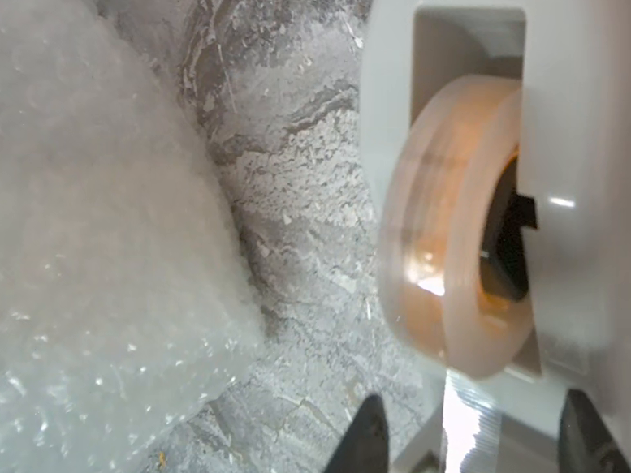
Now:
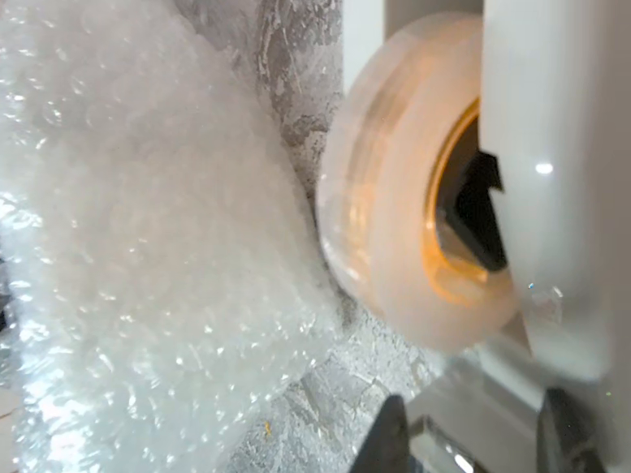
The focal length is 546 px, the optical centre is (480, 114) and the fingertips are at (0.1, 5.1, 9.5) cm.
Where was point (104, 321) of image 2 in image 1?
[15, 342]
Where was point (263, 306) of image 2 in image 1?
[189, 323]
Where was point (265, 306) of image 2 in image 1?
[191, 323]
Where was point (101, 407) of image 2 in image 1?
[8, 435]
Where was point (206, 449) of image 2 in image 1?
out of view
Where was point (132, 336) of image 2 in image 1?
[47, 357]
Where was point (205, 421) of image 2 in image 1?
[115, 446]
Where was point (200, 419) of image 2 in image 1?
[111, 444]
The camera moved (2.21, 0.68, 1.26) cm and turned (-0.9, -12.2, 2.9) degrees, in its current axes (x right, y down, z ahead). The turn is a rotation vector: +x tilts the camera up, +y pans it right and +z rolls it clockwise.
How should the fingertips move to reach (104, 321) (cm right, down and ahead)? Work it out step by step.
Match in image 1: (15, 342)
Lens distortion: small
With the camera's turn undone = (15, 342) rotated by (0.9, 12.2, -2.9) degrees = (199, 320)
Shift in x = 199 - 104 = 95 px
Pixels from centre = 199 - 480 = -281 px
Depth = (focal length * move right - pixels from centre * move ahead) / shift = (546 * 2.21 - (-281) * 1.26) / 95 = (1206.66 - (-354.06)) / 95 = 1560.72 / 95 = 16.4 cm
Right of the camera ~ -11.3 cm
Down from the camera ~ 5.8 cm
From the fingertips = (right, down, depth) - fingertips = (-11.3, 5.8, 16.4) - (0.1, 5.1, 9.5) = (-11.4, 0.7, 6.9) cm
Between the fingers? no
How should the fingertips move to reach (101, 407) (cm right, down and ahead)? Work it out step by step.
Match in image 1: (8, 435)
Lens distortion: small
With the camera's turn undone = (8, 435) rotated by (0.9, 12.2, -2.9) degrees = (198, 399)
Shift in x = 198 - 101 = 97 px
Pixels from centre = 198 - 480 = -282 px
Depth = (focal length * move right - pixels from centre * move ahead) / shift = (546 * 2.21 - (-282) * 1.26) / 97 = (1206.66 - (-355.32)) / 97 = 1561.98 / 97 = 16.1 cm
Right of the camera ~ -11.2 cm
Down from the camera ~ 8.1 cm
From the fingertips = (right, down, depth) - fingertips = (-11.2, 8.1, 16.1) - (0.1, 5.1, 9.5) = (-11.3, 3.0, 6.6) cm
Between the fingers? no
